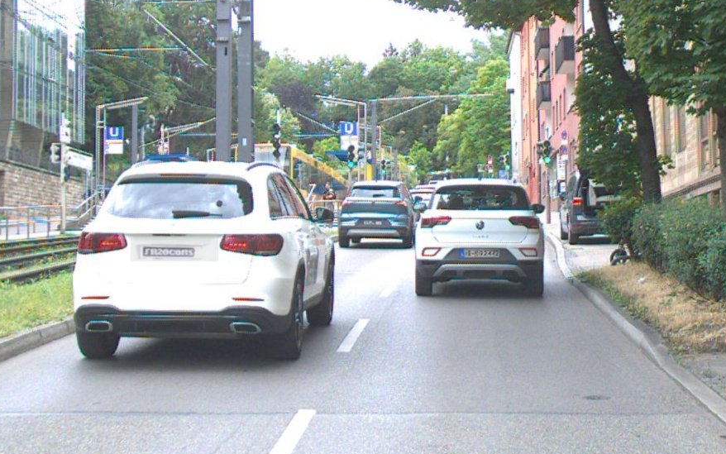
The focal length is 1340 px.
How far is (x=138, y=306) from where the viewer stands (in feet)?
33.5

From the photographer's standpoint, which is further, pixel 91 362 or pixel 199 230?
pixel 91 362

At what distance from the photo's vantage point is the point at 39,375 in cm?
1058

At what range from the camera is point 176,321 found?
1019 cm

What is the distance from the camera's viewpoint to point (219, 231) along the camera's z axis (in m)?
10.3

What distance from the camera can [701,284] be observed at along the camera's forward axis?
1444 centimetres

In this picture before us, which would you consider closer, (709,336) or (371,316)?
(709,336)

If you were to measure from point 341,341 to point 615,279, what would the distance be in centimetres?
612

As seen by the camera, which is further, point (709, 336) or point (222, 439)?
point (709, 336)

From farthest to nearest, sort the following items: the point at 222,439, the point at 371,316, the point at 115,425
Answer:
the point at 371,316, the point at 115,425, the point at 222,439

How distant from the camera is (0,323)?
12.8 m

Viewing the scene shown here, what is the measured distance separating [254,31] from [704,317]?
65.1 ft

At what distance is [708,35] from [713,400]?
387cm

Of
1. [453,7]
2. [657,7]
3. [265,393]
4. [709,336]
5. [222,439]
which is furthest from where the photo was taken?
[453,7]

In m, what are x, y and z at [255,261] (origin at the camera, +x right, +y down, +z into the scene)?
(-0.82, 0.25, 10.29)

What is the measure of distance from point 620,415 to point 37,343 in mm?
5749

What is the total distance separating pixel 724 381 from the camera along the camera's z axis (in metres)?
9.88

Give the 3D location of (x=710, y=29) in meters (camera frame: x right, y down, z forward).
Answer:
(3.05, -1.65, 11.47)

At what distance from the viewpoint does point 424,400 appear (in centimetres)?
947

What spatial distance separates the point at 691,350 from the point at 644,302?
140 inches

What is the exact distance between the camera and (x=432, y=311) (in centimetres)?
1592

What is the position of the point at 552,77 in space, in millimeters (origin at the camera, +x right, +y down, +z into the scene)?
(10055, -7568, 70108)

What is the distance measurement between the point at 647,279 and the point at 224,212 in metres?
7.79
